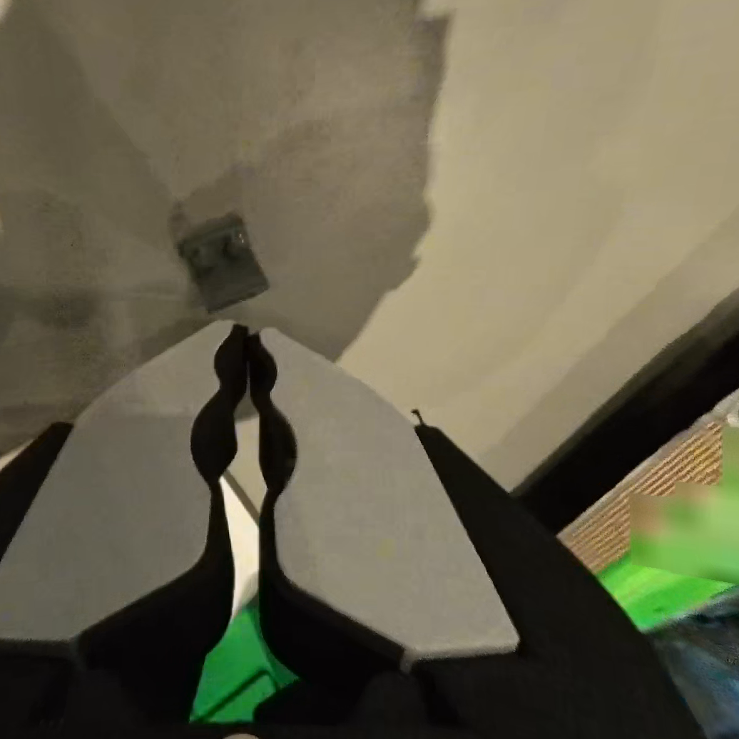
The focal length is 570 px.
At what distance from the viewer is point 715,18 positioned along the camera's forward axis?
15.7 cm

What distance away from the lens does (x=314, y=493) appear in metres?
0.082

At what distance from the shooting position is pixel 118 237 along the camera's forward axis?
0.393 feet

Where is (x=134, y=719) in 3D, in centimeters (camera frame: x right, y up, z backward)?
(-2.3, -3.4, -5.2)

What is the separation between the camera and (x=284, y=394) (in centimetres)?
10.1

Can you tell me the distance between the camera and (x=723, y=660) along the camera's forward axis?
368.9 centimetres

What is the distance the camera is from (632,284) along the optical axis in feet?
0.766

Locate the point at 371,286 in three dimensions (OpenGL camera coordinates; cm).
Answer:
(-0.2, 2.4, -17.0)

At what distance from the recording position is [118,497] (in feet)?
0.246

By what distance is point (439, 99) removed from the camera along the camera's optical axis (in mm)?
135

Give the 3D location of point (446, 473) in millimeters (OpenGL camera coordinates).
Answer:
(10, -16, -91)

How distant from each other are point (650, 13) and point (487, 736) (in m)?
0.153

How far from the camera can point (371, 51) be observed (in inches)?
4.69
